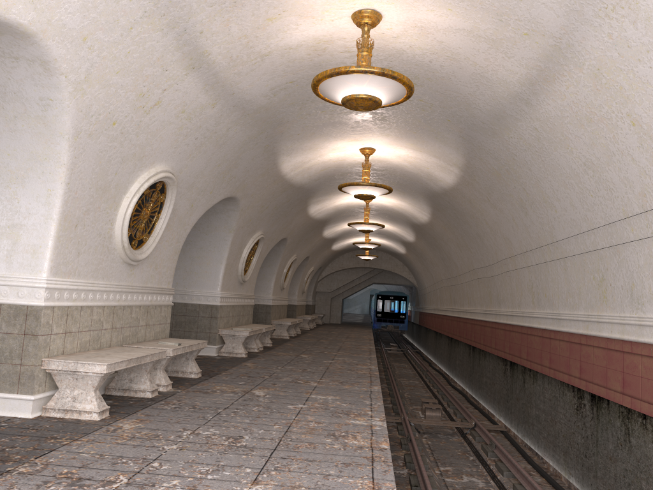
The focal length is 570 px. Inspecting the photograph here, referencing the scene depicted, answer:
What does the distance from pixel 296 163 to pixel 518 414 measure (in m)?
6.06

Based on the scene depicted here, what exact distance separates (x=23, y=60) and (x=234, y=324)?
8706mm

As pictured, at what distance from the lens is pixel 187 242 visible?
434 inches

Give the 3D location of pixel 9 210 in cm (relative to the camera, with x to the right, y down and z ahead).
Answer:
(-287, -31, 512)

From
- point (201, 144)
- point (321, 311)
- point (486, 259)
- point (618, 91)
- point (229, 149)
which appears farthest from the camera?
point (321, 311)

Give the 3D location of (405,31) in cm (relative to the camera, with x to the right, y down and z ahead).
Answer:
(81, -220, 584)

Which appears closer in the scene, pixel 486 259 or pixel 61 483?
pixel 61 483

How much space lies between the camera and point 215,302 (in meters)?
11.0

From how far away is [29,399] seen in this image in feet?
16.2

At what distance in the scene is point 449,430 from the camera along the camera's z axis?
10865 millimetres

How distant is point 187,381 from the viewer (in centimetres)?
750

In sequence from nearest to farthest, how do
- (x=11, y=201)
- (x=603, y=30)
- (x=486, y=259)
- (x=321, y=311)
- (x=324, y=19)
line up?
(x=603, y=30), (x=11, y=201), (x=324, y=19), (x=486, y=259), (x=321, y=311)

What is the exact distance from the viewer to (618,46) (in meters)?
4.35

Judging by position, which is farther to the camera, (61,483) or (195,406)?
(195,406)

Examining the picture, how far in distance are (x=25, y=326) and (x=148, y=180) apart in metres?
2.10

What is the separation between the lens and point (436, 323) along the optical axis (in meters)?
22.2

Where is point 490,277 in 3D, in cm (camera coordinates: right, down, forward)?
(354, 70, 1225)

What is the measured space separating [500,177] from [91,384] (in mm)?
6248

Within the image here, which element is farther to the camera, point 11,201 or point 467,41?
point 467,41

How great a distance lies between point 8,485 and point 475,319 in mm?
12179

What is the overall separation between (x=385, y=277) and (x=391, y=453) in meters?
23.4

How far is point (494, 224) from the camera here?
1034 centimetres

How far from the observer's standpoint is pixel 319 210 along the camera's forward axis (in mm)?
15501
